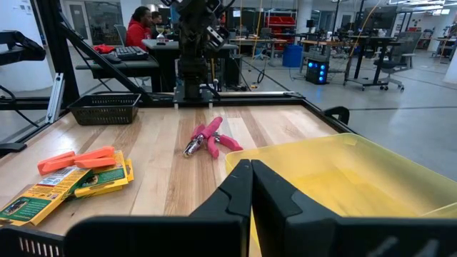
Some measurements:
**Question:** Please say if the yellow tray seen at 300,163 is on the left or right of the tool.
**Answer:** right

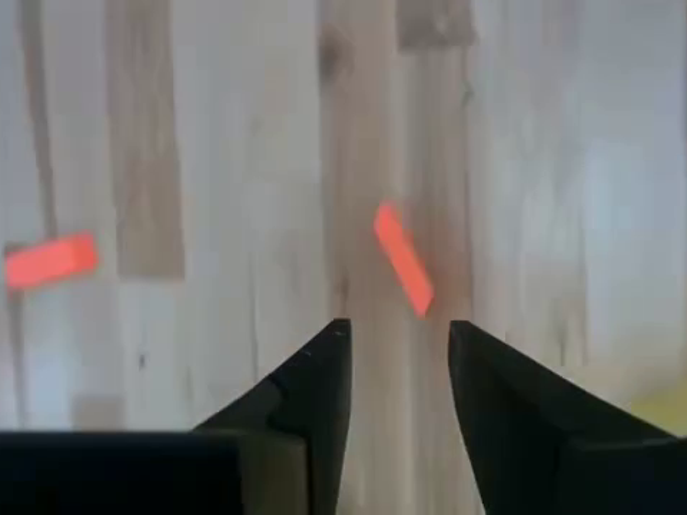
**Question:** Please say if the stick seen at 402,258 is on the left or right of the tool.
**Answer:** right

